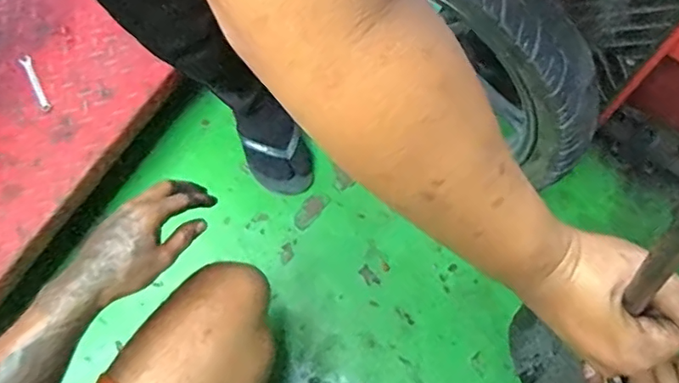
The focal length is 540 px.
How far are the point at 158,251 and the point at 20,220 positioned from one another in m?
0.380

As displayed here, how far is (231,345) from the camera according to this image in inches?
24.81

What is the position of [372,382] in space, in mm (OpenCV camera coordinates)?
(54, 291, 871)

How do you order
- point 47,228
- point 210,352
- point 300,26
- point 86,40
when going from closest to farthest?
point 300,26 → point 210,352 → point 47,228 → point 86,40

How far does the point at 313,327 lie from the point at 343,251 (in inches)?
5.13

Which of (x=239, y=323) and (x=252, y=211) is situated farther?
(x=252, y=211)

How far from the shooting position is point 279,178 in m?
0.971

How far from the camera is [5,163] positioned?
85.7cm

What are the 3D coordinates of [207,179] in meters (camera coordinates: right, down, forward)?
(-0.230, -0.025, 0.975)

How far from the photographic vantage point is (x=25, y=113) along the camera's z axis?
0.880 meters

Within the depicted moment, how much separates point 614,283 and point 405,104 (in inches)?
7.96

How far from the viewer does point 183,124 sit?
103.8 centimetres

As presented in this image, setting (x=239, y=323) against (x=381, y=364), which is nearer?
(x=239, y=323)

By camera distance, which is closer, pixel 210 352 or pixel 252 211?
pixel 210 352

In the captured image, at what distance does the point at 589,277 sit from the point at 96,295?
0.424 m

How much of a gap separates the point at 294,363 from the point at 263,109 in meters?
0.413

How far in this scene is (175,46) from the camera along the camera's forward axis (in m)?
0.640

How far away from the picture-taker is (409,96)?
0.753 feet

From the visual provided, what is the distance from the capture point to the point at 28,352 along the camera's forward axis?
497mm

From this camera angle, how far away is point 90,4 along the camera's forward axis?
96.8cm

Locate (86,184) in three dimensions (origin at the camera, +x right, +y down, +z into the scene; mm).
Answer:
(-388, -15, 868)

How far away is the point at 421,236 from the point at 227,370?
44.4cm

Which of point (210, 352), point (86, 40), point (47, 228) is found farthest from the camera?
point (86, 40)
